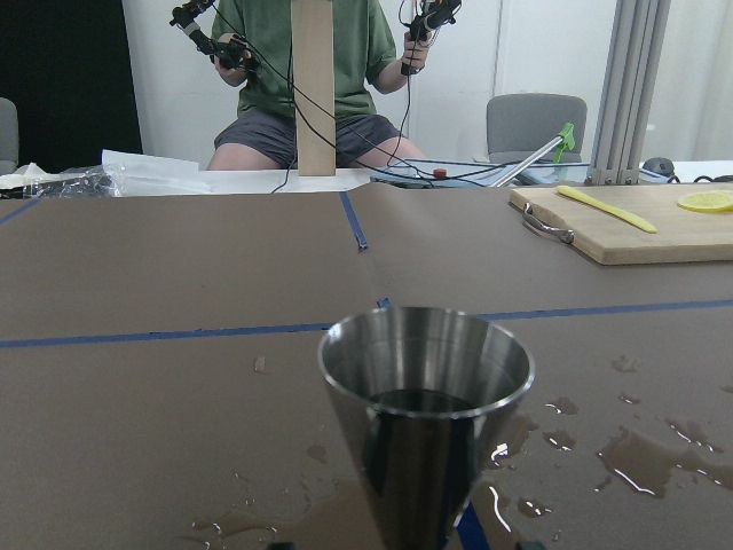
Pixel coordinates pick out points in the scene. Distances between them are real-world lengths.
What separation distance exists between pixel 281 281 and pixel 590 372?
9.99 inches

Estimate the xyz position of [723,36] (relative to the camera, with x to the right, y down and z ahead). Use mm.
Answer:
(1558, -1059, 2310)

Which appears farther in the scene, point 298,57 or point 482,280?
point 298,57

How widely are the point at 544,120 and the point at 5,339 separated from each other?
2.32 meters

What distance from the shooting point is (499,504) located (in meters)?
0.23

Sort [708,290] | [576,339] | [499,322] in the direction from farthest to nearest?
[708,290] → [499,322] → [576,339]

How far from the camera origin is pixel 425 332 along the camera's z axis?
0.14 m

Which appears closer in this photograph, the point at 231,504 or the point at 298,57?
the point at 231,504

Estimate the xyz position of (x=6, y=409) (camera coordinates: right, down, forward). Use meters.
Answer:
(-0.199, 0.073, 0.293)

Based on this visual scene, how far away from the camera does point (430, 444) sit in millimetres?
123

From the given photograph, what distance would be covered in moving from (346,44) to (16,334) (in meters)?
1.46

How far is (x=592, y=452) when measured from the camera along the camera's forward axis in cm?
26.2

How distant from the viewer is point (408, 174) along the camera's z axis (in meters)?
1.20

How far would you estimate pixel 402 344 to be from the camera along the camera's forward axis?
14.3cm

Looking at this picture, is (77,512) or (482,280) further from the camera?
(482,280)

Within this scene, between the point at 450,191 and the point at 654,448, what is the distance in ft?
1.73

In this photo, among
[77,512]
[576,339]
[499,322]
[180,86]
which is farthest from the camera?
[180,86]

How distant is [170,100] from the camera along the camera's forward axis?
7.708 feet

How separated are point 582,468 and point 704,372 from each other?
0.437 feet

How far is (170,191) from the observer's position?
1100mm

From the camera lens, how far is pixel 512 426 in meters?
0.28

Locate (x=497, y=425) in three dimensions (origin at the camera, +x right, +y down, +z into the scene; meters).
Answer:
(0.031, 0.035, 0.127)

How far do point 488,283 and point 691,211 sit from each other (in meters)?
0.31
